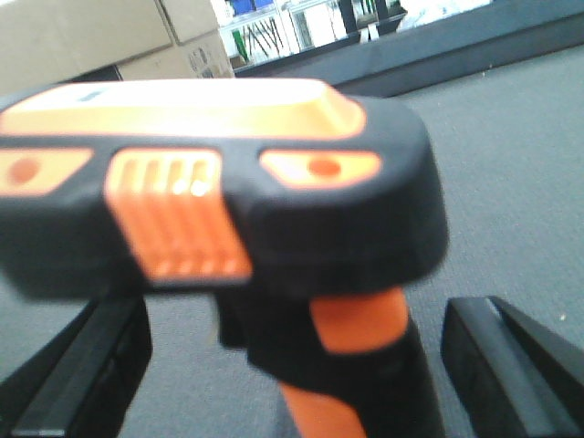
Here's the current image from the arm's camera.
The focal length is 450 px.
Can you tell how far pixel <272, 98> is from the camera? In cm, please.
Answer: Roughly 10.6 centimeters.
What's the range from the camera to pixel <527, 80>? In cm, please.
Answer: It's about 54.5 centimeters away.
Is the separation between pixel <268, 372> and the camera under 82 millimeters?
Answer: No
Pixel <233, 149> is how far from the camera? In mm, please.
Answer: 94 millimeters, roughly.
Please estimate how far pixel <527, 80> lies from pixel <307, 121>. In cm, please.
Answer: The distance is about 54.3 centimeters.
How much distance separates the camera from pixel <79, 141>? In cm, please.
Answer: That's 9.7 centimeters.
